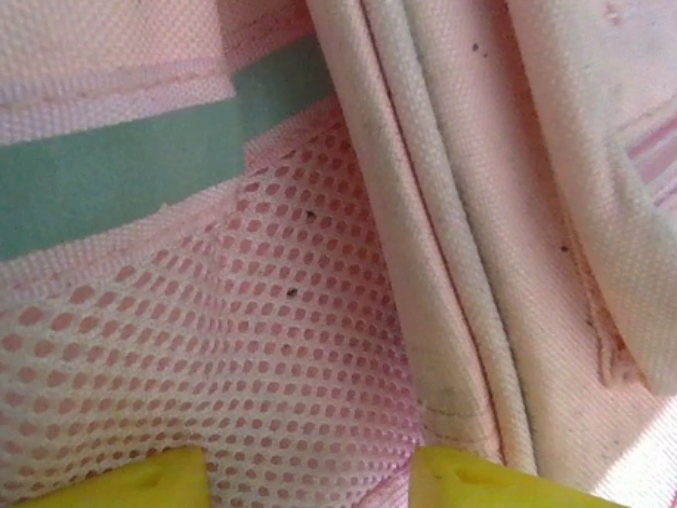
Input: Depth estimate for the point at (167, 365), please.
Output: Approximately 3.0 in.
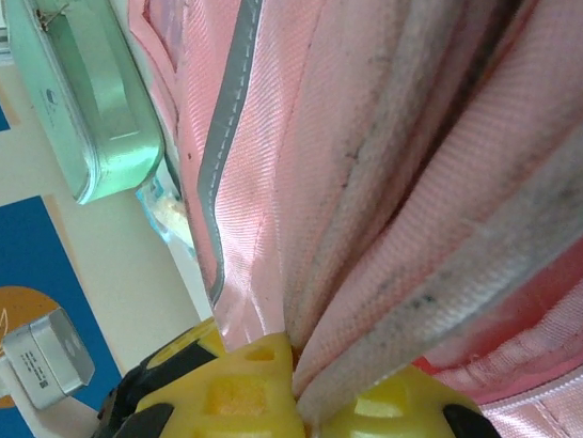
Input: Depth estimate for the point at (14, 28), please.
Output: Approximately 20.6 in.
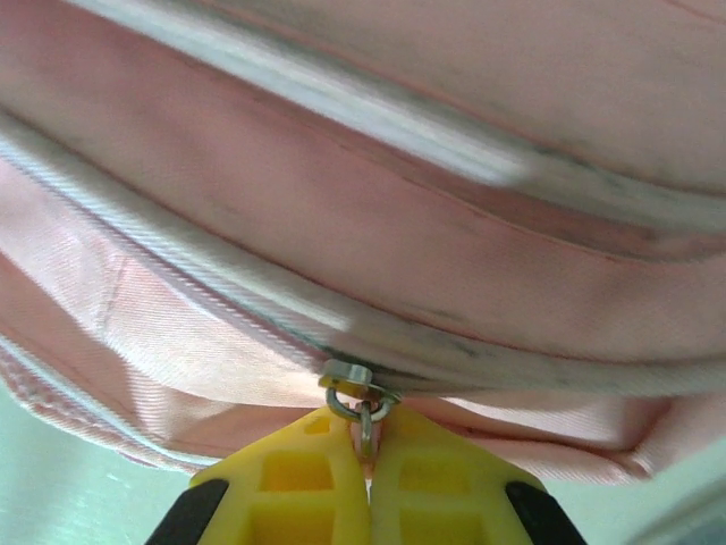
Input: Depth estimate for the point at (203, 421), please.
Output: Approximately 4.5 in.
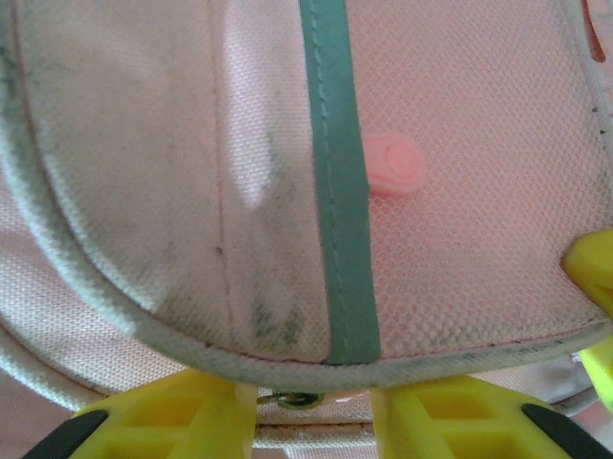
Input: Depth estimate for the point at (529, 43), please.
Output: Approximately 4.3 in.
